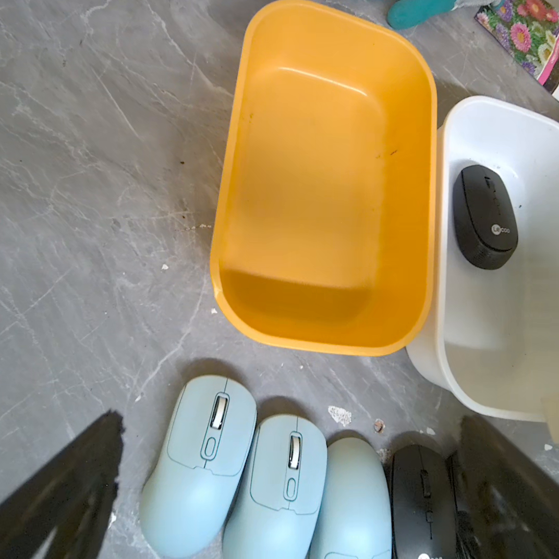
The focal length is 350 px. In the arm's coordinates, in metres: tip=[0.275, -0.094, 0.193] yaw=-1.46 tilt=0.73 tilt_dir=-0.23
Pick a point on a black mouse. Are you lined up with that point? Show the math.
Black mouse: pixel (423, 503)
Going straight down, the gripper lands at: (218, 358)
Error right in the image ≈ 0.153 m
Error up in the image ≈ -0.101 m
Image right, in the arm's axes = (cos(yaw), sin(yaw)) = (cos(-1.46), sin(-1.46)) = (0.111, -0.994)
Image up, in the arm's axes = (-sin(yaw), cos(yaw)) = (0.994, 0.111)
Move = error right · image right + error up · image up = 0.153 · (0.111, -0.994) + (-0.101) · (0.994, 0.111) = (-0.083, -0.163) m
New position = tip + move = (0.275, -0.094) + (-0.083, -0.163) = (0.192, -0.257) m
Length of the move = √((-0.083)² + (-0.163)²) = 0.183 m
Lined up (within 0.02 m)? 0.183 ≥ 0.02, so no
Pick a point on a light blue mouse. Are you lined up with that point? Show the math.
Light blue mouse: pixel (190, 488)
Going straight down, the gripper lands at: (218, 358)
Error right in the image ≈ -0.019 m
Error up in the image ≈ -0.068 m
Image right, in the arm's axes = (cos(yaw), sin(yaw)) = (cos(-1.46), sin(-1.46)) = (0.111, -0.994)
Image up, in the arm's axes = (-sin(yaw), cos(yaw)) = (0.994, 0.111)
Move = error right · image right + error up · image up = -0.019 · (0.111, -0.994) + (-0.068) · (0.994, 0.111) = (-0.070, 0.011) m
New position = tip + move = (0.275, -0.094) + (-0.070, 0.011) = (0.205, -0.083) m
Length of the move = √((-0.070)² + 0.011²) = 0.071 m
Lined up (within 0.02 m)? 0.071 ≥ 0.02, so no
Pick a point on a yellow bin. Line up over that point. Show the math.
Yellow bin: pixel (326, 210)
Going straight down, the gripper lands at: (218, 358)
Error right in the image ≈ 0.091 m
Error up in the image ≈ 0.117 m
Image right, in the arm's axes = (cos(yaw), sin(yaw)) = (cos(-1.46), sin(-1.46)) = (0.111, -0.994)
Image up, in the arm's axes = (-sin(yaw), cos(yaw)) = (0.994, 0.111)
Move = error right · image right + error up · image up = 0.091 · (0.111, -0.994) + 0.117 · (0.994, 0.111) = (0.126, -0.077) m
New position = tip + move = (0.275, -0.094) + (0.126, -0.077) = (0.401, -0.171) m
Length of the move = √(0.126² + (-0.077)²) = 0.148 m
Lined up before the move (within 0.02 m)? 0.148 ≥ 0.02, so no
